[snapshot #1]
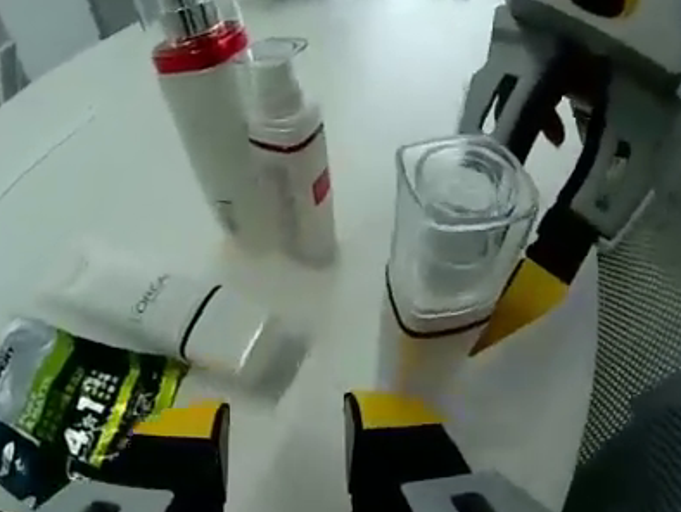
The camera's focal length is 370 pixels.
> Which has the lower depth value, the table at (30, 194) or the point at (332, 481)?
The point at (332, 481).
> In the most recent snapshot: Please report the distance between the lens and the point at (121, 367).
7 in.
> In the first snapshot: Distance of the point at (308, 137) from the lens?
6 in.
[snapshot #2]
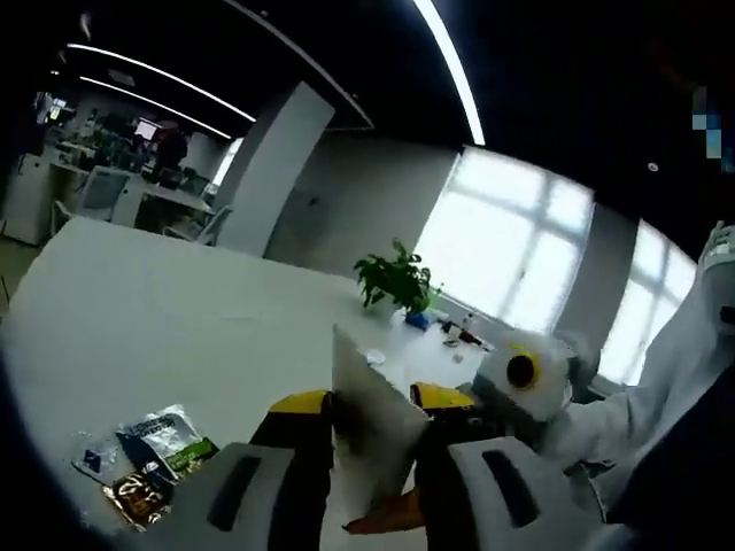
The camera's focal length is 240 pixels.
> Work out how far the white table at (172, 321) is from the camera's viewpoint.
14 in.
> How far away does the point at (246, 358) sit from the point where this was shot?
16 in.
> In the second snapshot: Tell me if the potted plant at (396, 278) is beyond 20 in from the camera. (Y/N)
Y.
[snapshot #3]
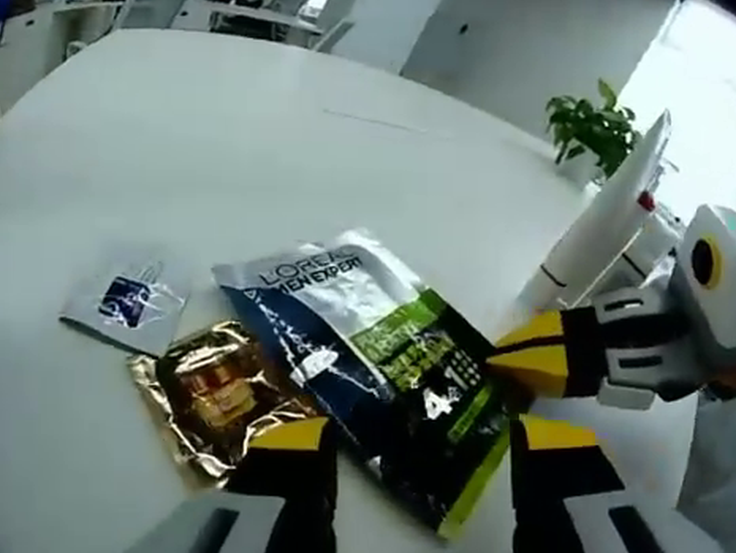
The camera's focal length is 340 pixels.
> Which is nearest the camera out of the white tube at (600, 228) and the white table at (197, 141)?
The white tube.
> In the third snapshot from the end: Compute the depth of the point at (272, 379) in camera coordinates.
7 in.
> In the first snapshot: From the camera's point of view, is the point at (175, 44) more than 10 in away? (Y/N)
N.
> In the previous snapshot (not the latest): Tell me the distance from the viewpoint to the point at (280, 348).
20 in.
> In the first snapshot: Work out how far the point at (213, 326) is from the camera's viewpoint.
6 in.
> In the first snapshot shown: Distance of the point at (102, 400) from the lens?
6 in.
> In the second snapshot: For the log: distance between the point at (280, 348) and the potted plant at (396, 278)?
26 in.
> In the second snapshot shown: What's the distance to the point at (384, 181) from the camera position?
120 in.
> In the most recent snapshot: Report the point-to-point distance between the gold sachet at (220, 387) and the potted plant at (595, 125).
42 in.
